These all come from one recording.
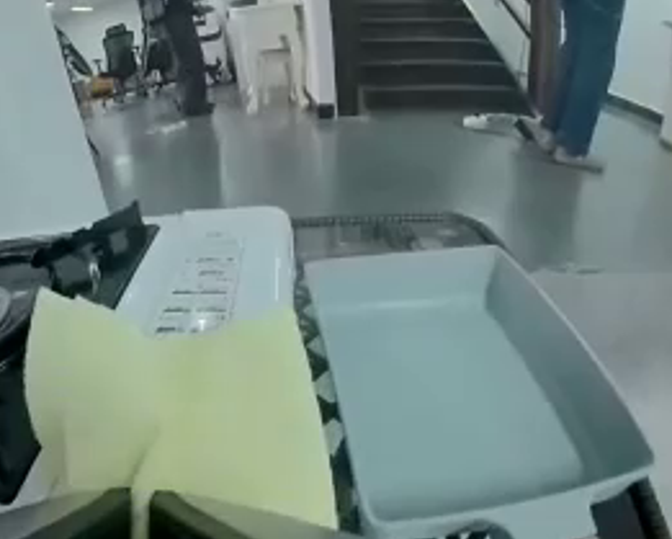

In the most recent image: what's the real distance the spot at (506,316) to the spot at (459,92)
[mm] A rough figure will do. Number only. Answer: 2944
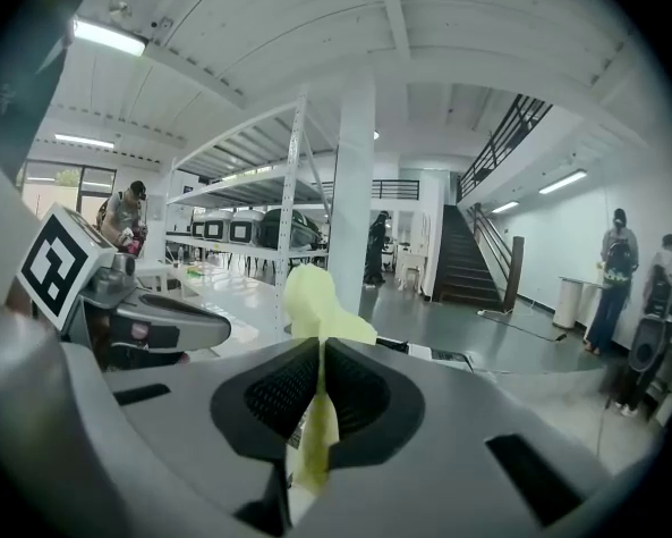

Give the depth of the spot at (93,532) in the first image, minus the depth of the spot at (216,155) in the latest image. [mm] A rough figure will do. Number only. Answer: -1129
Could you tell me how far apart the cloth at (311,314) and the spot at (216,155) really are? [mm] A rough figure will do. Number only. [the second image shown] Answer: 1885
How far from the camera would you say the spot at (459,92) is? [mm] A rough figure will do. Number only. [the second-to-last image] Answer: 2855
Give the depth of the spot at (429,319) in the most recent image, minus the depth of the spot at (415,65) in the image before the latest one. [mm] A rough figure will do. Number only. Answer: -609
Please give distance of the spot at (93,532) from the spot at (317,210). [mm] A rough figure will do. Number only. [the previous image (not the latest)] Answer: 1698
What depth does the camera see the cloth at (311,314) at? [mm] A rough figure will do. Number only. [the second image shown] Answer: 124
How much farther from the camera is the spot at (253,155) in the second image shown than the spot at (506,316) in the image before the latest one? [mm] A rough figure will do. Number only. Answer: 979
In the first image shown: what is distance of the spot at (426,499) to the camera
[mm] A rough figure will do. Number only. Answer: 200
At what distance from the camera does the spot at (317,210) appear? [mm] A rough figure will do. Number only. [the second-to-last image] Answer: 1734
